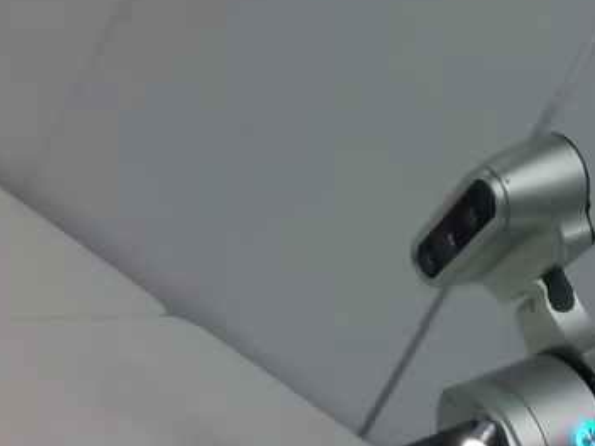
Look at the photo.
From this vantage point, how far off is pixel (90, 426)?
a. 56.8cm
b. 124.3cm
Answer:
a
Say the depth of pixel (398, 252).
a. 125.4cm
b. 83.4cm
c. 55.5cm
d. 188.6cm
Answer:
b
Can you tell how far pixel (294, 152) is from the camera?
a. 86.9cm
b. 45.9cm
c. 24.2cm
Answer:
a
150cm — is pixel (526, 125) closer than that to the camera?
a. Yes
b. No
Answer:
a
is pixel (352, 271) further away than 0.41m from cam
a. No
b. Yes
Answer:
b
